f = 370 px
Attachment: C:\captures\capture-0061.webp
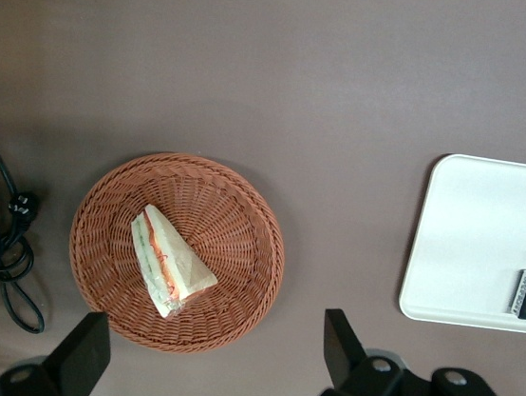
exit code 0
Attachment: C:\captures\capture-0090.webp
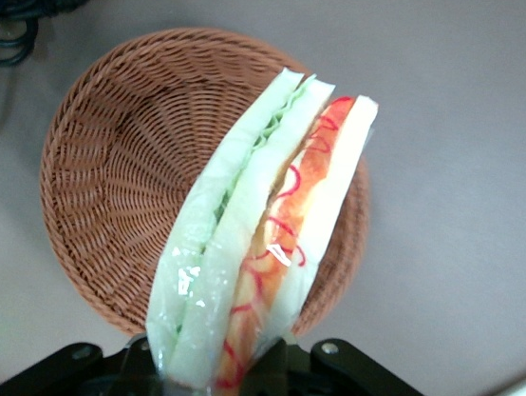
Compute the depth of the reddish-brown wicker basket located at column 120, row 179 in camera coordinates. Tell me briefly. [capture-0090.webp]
That's 0.370 meters.
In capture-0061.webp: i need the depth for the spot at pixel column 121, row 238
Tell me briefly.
Close to 0.543 meters.
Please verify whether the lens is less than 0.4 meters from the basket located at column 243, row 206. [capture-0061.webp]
No.
